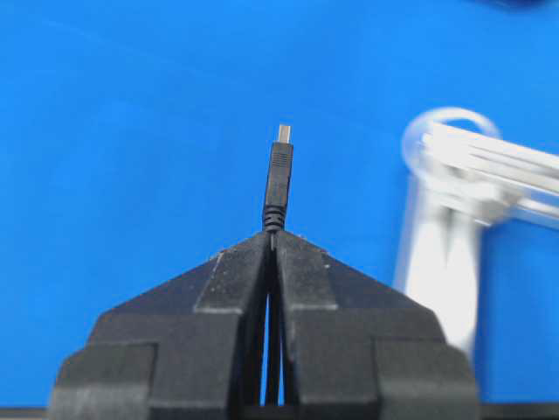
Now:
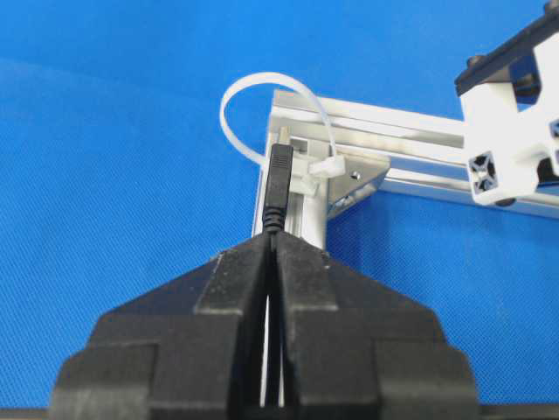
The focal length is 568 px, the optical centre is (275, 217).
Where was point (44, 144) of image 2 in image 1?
[237, 148]
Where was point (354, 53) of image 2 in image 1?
[492, 99]
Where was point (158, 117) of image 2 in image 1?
[327, 136]
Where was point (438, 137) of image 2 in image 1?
out of view
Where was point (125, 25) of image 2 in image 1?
[298, 56]
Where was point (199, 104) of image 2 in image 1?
[361, 129]
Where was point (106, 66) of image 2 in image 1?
[284, 89]
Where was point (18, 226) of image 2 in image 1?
[220, 210]
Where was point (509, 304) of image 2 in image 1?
out of view
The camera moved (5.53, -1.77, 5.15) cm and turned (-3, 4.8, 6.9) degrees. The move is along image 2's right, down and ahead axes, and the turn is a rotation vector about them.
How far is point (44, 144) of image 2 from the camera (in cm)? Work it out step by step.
In image 1: (237, 148)
Lens distortion: small
Corrected for the turn = (237, 148) rotated by (3, -4.8, -6.9) degrees = (178, 125)
Shift in x = 178 - 44 = 134 px
Pixels from centre = 178 - 275 = -97 px
Depth = (focal length * move right - pixels from centre * move ahead) / shift = (568 * 5.53 - (-97) * 5.15) / 134 = (3141.04 - (-499.55)) / 134 = 3640.59 / 134 = 27.2 cm
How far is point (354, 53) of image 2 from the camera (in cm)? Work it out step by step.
In image 1: (492, 99)
Lens distortion: small
Corrected for the turn = (492, 99) rotated by (3, -4.8, -6.9) degrees = (425, 49)
Shift in x = 425 - 354 = 71 px
Pixels from centre = 425 - 275 = 150 px
Depth = (focal length * move right - pixels from centre * move ahead) / shift = (568 * 5.53 - 150 * 5.15) / 71 = (3141.04 - 772.5) / 71 = 2368.54 / 71 = 33.4 cm
